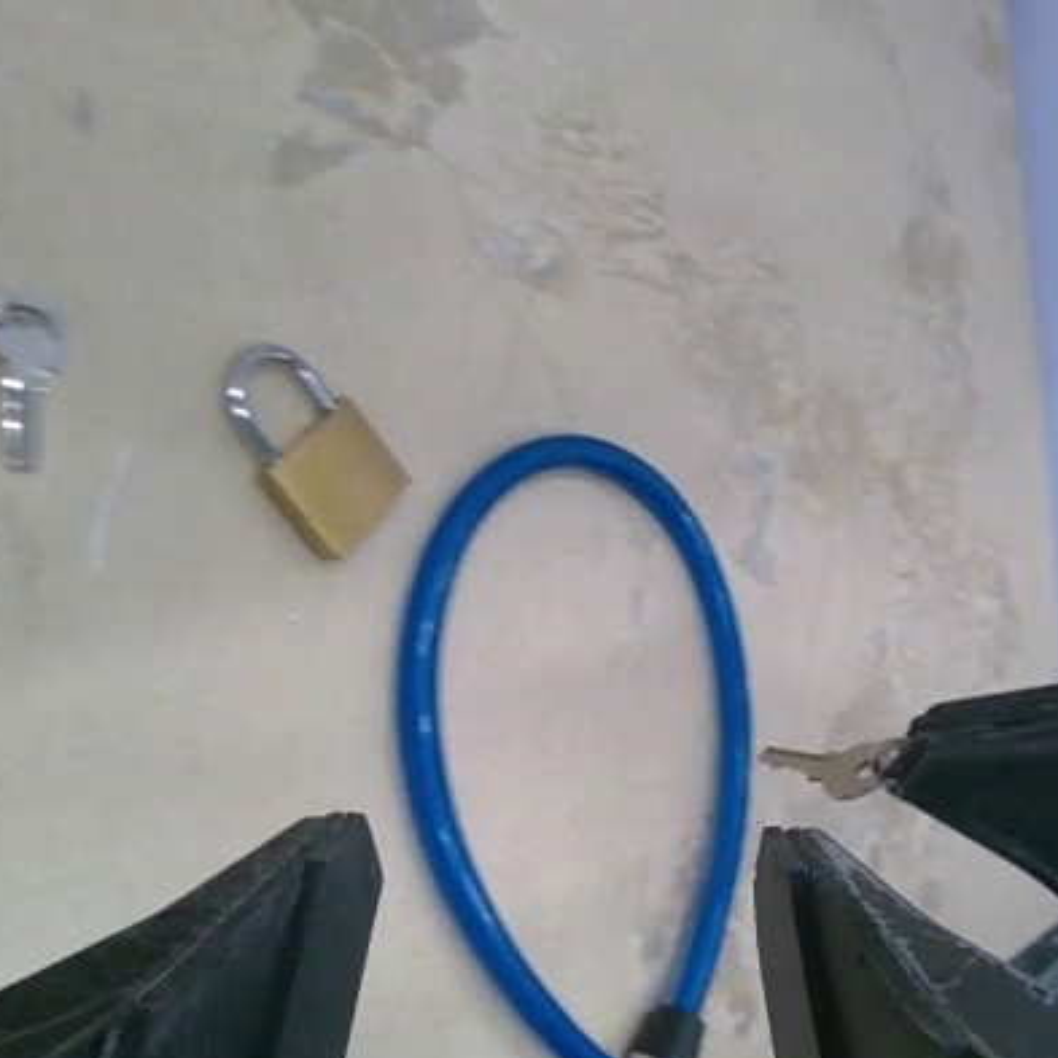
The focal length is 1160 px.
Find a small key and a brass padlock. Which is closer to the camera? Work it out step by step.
Small key: at (22, 335), depth ≈ 26.9 cm
Brass padlock: at (332, 477), depth ≈ 32.1 cm
Compare the depths: 26.9 < 32.1
Closer: small key
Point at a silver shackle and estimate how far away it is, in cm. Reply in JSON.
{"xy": [259, 351], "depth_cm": 31.7}
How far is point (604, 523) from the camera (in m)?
0.425
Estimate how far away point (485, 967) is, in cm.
37.0
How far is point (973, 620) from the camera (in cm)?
66.4
